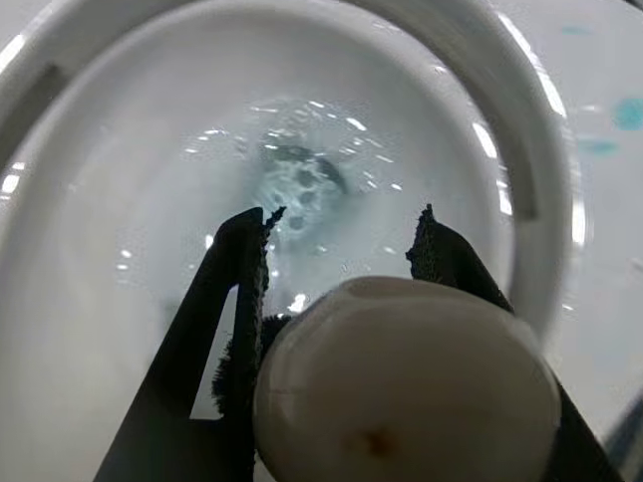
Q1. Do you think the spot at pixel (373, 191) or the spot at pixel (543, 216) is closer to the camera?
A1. the spot at pixel (543, 216)

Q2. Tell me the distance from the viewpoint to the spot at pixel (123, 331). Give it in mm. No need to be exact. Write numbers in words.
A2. four hundred twenty-two millimetres

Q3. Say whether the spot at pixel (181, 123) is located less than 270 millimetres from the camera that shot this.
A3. no

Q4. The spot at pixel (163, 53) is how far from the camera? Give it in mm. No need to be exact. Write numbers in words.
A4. three hundred seventy-nine millimetres

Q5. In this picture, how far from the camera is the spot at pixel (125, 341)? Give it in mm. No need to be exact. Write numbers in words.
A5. four hundred twenty-two millimetres

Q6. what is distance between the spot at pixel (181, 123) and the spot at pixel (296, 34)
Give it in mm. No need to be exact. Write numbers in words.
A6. ninety-five millimetres

